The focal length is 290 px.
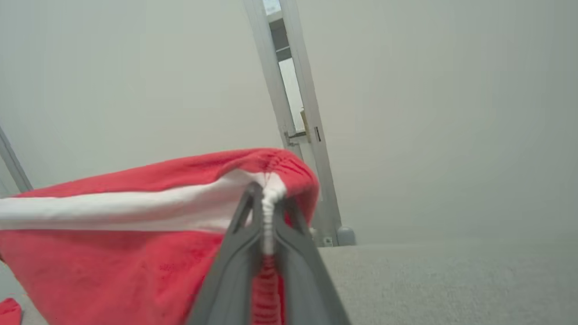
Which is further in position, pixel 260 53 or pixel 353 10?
pixel 260 53

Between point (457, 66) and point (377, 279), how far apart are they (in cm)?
44.6

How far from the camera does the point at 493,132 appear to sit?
60.1cm

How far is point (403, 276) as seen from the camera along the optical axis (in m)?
0.357

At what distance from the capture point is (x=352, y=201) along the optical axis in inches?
28.04

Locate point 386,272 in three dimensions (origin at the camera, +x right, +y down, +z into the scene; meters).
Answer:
(0.121, 0.138, 0.369)

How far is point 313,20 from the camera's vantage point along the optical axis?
600 mm

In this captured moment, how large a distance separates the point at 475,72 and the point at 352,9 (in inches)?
10.37

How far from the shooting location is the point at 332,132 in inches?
26.24

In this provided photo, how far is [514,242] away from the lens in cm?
38.3

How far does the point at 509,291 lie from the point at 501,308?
28 millimetres

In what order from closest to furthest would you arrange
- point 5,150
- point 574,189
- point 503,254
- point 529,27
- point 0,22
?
point 503,254, point 529,27, point 574,189, point 0,22, point 5,150

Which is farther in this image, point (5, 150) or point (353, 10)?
point (5, 150)

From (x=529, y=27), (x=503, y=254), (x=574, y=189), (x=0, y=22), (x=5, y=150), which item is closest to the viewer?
(x=503, y=254)

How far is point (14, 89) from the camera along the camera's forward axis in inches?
31.67

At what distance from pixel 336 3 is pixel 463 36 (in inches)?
9.50

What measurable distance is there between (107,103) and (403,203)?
82.1cm

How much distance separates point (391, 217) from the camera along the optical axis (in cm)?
70.2

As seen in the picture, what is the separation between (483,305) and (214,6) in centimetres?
69.3

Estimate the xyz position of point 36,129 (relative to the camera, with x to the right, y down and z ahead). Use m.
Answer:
(-0.827, -0.108, 0.841)

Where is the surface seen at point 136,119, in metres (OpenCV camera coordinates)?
(-0.424, -0.121, 0.758)

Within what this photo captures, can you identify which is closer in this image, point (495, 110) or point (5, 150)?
point (495, 110)

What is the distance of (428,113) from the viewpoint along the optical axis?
613 mm
